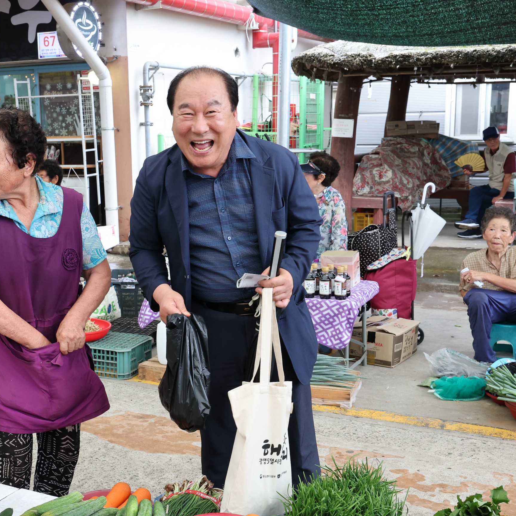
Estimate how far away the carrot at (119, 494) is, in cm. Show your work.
Endpoints: (125, 482), (107, 507)
Actual size ≈ 11.4 cm
Size in the image = sqrt((125 - 107)^2 + (507 - 482)^2) = 31 px
Focal length ≈ 730 px
Distance = focal length * actual size / size in the image = 730 * 11.4 / 31 = 268.5 cm
